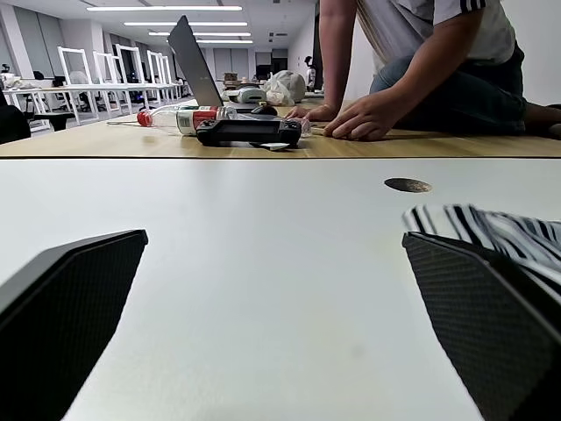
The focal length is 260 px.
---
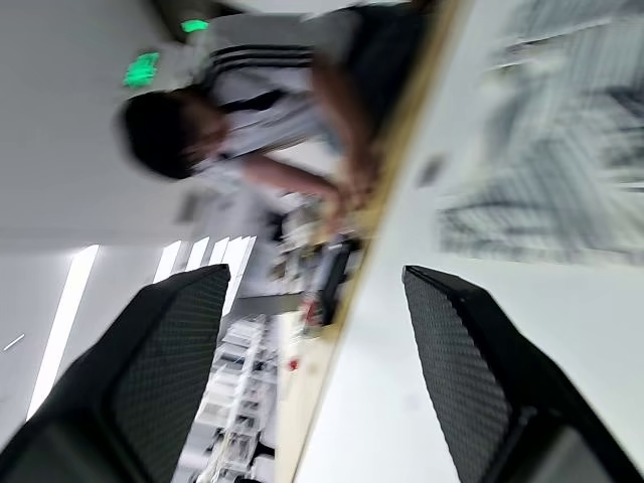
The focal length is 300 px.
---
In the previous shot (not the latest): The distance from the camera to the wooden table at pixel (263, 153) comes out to 18.1 inches.
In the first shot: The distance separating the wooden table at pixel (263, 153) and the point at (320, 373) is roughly 15.6 inches.
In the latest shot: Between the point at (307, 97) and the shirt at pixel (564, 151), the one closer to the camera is the shirt at pixel (564, 151).
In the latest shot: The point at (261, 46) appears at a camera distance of 30.3 inches.
